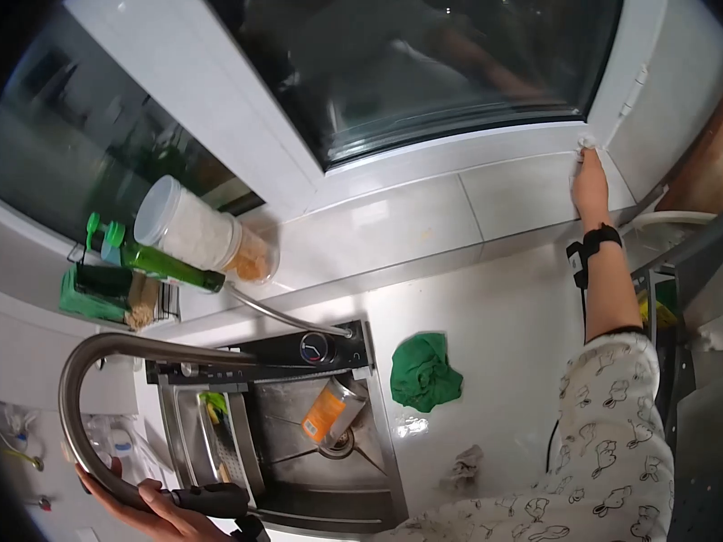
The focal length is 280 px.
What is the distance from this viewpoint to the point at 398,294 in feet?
1.59

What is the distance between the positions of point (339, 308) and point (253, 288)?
0.535ft

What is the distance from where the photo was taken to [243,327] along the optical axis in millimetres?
509

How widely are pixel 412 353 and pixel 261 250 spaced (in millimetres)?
294

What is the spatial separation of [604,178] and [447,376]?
0.41 meters

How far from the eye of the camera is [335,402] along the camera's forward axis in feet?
1.81

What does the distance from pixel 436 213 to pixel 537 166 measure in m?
0.20

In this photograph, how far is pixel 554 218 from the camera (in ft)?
1.20

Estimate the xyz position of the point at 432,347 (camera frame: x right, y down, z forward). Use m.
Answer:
(0.111, 0.121, 0.417)

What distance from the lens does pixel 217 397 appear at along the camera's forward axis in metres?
0.66

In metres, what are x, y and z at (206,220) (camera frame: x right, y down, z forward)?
(-0.194, -0.064, 0.304)

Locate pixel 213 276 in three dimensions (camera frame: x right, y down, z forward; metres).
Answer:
(-0.271, 0.008, 0.454)

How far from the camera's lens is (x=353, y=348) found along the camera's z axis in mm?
438

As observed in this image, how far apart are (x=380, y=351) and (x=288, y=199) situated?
295mm

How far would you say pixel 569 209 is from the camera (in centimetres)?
35.9

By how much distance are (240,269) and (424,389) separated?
1.138 ft

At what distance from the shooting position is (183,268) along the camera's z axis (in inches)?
15.58

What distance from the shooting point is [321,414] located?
55.4cm

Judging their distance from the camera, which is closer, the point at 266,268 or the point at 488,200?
the point at 488,200
